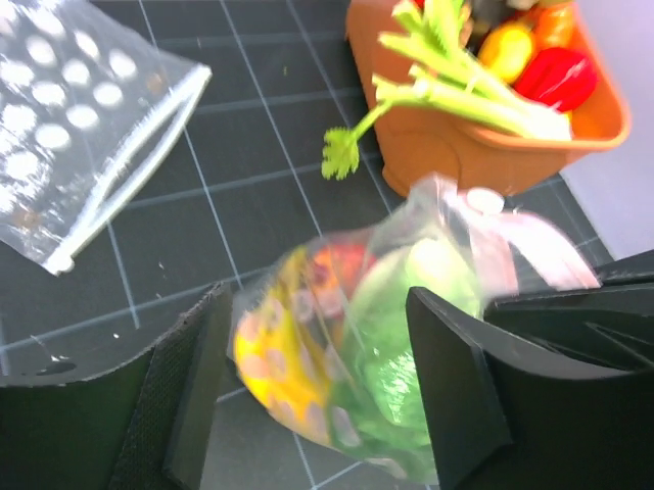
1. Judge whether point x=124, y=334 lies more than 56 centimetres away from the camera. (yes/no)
no
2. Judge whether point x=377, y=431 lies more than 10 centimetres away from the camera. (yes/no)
yes
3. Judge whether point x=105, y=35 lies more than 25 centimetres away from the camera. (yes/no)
yes
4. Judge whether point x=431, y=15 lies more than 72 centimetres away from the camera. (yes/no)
no
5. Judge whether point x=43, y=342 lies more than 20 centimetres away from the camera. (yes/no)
yes
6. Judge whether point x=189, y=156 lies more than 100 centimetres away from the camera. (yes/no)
no
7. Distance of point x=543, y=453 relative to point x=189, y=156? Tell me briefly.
Between point x=189, y=156 and point x=543, y=453, the distance is 45.7 centimetres.
